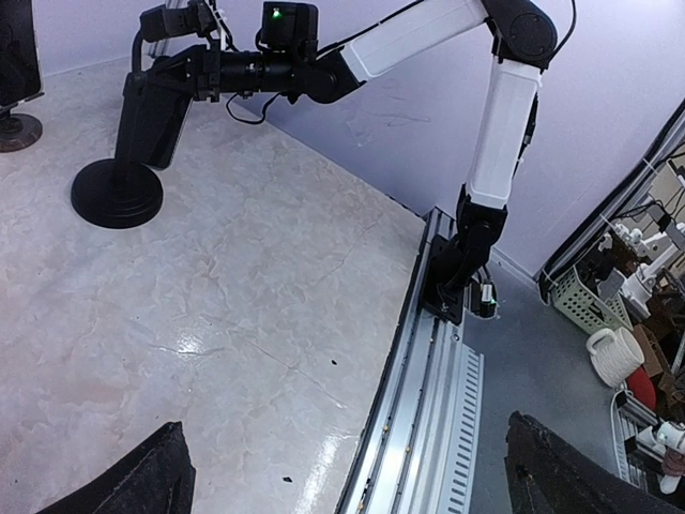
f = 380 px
What is the range offset of pixel (470, 270) behind pixel (460, 409) in millimetres? Use a full sentence. Answer: In this image, pixel (470, 270) is behind pixel (460, 409) by roughly 130 mm.
Using depth, how far is pixel (443, 146) from pixel (651, 329) in millimetres? Use a full sentence. Answer: From pixel (443, 146) to pixel (651, 329) it is 3413 mm.
How far off is pixel (651, 329) from whoever took this picture in millimetres? Use a full sentence. Answer: The depth of pixel (651, 329) is 2645 mm.
I'd like the distance from the camera to pixel (443, 146). Answer in millimetres. Use a full sentence. Answer: In this image, the depth of pixel (443, 146) is roughly 684 mm.
Pixel (458, 495) or pixel (412, 377): which one is nearer the camera? Use a full sentence. Answer: Pixel (458, 495) and pixel (412, 377) differ in depth, and the closer of them is pixel (458, 495).
